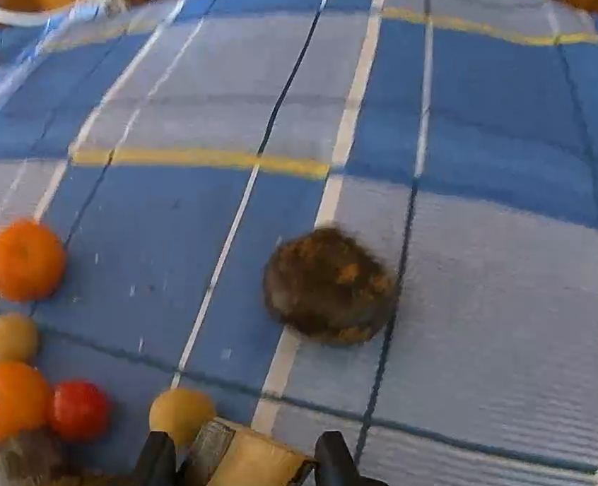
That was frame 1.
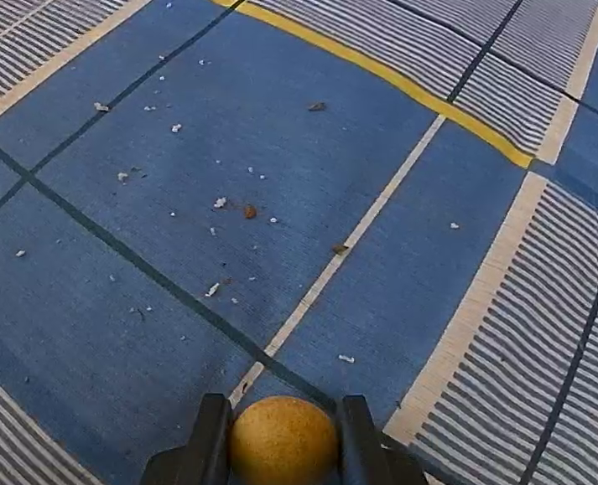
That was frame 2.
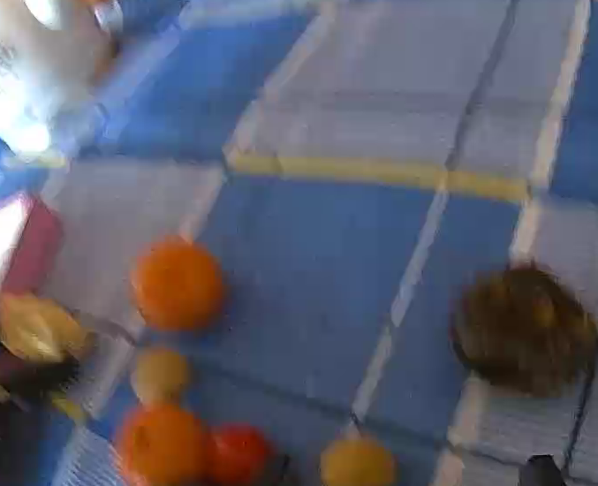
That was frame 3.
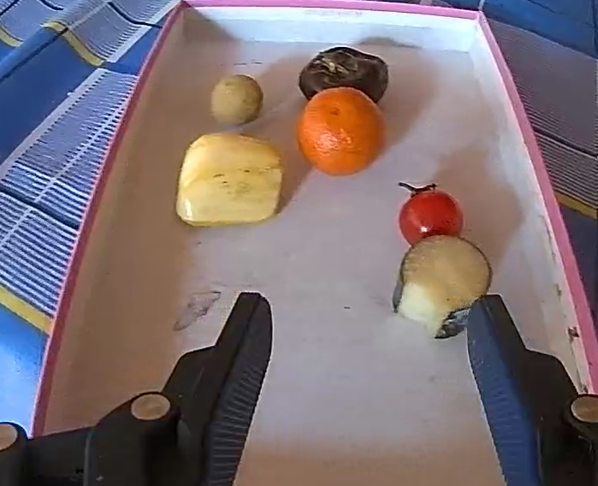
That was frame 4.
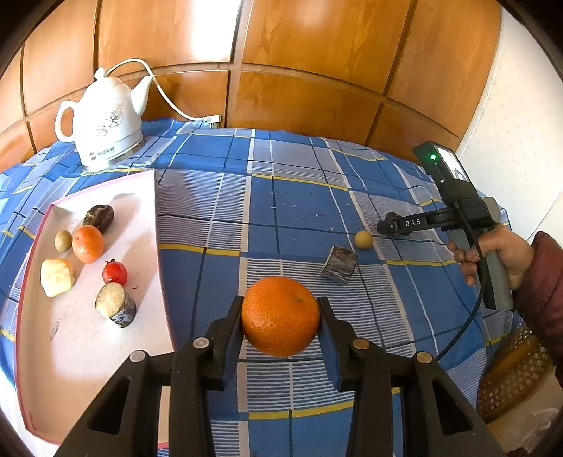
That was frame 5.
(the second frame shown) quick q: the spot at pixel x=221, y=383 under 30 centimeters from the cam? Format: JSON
{"result": true}
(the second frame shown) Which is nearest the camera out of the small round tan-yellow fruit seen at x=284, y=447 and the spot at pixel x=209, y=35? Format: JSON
{"result": "small round tan-yellow fruit seen at x=284, y=447"}
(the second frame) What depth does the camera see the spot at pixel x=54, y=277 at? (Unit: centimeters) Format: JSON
{"result_cm": 13.3}
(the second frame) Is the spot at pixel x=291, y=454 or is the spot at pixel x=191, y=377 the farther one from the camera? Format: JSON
{"result": "spot at pixel x=191, y=377"}
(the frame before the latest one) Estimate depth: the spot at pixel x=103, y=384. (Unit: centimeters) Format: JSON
{"result_cm": 18.4}
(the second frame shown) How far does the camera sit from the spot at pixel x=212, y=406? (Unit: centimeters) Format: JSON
{"result_cm": 10.8}
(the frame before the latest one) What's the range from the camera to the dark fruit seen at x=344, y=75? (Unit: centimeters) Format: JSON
{"result_cm": 25.1}
